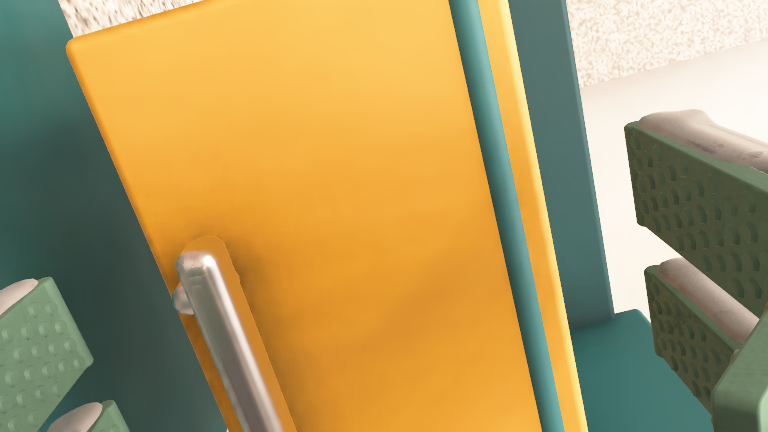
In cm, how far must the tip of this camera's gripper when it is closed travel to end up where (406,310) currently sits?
3.6

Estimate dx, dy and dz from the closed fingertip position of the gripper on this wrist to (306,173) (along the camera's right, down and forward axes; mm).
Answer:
(-14, -30, 21)

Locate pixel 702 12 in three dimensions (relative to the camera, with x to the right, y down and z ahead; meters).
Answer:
(0.365, -0.233, 0.719)

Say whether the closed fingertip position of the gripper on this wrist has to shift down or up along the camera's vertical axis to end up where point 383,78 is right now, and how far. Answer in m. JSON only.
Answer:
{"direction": "up", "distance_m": 0.051}

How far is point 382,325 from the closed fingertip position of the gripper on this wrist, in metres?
0.037

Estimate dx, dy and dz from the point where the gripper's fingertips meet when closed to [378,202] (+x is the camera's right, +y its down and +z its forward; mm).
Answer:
(3, -23, 24)

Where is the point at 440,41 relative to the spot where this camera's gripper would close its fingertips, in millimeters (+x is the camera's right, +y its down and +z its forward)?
(17, -59, 11)

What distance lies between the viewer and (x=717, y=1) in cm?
71.5

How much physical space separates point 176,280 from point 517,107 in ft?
0.306

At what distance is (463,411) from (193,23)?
0.120 metres

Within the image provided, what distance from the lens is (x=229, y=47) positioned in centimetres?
13.8

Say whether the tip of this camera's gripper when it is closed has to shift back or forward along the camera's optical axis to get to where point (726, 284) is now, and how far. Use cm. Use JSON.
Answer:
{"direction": "back", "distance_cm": 3.6}

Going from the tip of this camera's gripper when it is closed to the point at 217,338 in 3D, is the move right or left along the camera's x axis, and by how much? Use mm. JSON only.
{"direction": "left", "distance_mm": 34}

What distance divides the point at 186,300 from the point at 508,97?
0.292 ft

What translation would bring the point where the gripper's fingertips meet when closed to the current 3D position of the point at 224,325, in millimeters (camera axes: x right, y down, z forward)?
(-32, 5, 13)

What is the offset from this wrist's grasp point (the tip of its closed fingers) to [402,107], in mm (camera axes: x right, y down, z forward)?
(8, -45, 16)

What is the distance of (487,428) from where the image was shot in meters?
0.175

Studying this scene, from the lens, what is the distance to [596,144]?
88.2 cm

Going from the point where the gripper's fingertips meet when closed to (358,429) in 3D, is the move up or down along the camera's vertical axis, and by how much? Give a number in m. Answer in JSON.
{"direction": "down", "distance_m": 0.039}

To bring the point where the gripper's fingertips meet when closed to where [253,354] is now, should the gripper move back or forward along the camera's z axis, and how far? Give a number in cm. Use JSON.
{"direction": "forward", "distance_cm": 1.9}
